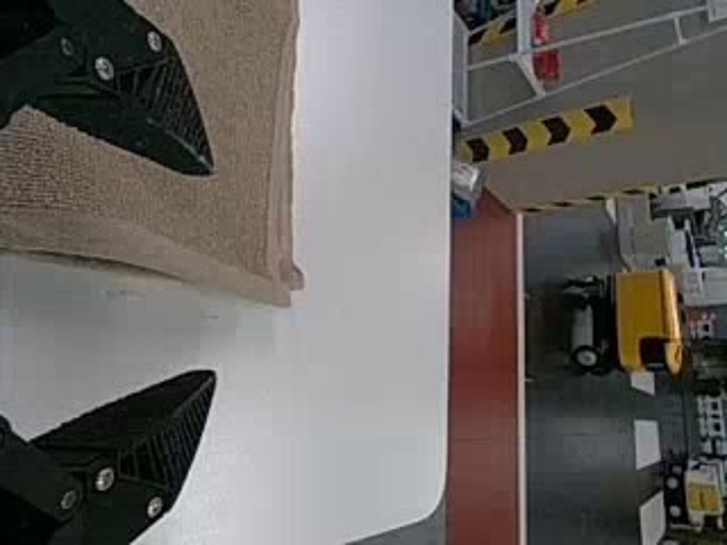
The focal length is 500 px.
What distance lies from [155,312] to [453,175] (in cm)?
204.3

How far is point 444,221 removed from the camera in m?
0.51

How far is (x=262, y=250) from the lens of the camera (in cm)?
29.7

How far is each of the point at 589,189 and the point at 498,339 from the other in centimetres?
95.7

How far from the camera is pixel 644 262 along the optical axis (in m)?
6.46

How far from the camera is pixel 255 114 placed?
304 mm

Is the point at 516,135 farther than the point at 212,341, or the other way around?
the point at 516,135

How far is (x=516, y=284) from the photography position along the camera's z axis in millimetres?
3019

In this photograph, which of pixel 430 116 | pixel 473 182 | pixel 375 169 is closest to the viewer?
pixel 375 169

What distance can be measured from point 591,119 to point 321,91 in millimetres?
1997

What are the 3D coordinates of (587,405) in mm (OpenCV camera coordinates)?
(1940, 1151, 4134)

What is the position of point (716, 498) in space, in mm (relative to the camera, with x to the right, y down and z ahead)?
(5111, 3274, 6738)

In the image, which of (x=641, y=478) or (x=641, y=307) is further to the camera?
(x=641, y=478)

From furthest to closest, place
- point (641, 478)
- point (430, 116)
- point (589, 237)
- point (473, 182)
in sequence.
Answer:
point (641, 478) > point (589, 237) > point (473, 182) > point (430, 116)

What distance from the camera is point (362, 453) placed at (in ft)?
1.21

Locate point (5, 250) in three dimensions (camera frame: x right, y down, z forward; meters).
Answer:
(-0.148, -0.009, 0.215)

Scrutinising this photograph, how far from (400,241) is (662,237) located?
22.627ft

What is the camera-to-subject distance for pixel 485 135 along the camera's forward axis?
2318 mm

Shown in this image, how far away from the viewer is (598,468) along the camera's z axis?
13.762ft

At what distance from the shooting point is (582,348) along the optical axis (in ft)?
12.03

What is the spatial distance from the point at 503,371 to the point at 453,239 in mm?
852

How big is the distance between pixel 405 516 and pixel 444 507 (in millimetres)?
1832

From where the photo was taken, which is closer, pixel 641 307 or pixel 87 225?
pixel 87 225
